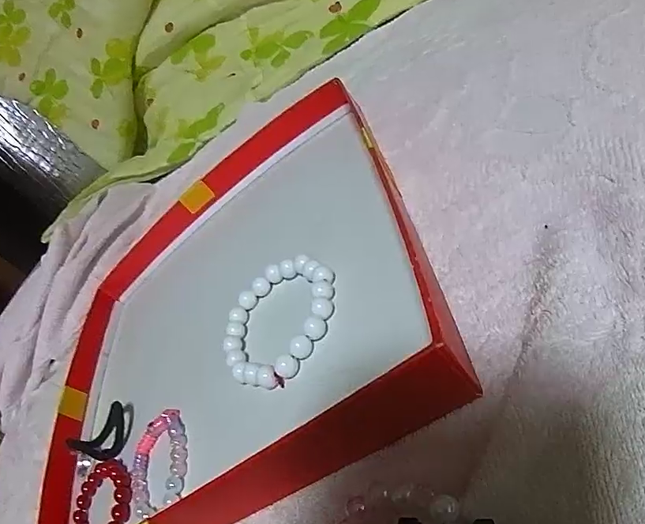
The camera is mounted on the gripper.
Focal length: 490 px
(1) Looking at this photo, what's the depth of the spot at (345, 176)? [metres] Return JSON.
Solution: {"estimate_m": 0.274}
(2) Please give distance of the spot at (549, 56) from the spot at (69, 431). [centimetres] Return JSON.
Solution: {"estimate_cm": 38.9}
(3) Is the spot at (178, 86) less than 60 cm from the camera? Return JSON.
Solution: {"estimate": false}
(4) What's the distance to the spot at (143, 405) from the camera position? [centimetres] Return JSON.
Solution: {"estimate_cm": 26.5}
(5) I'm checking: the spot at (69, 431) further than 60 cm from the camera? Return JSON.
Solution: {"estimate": false}
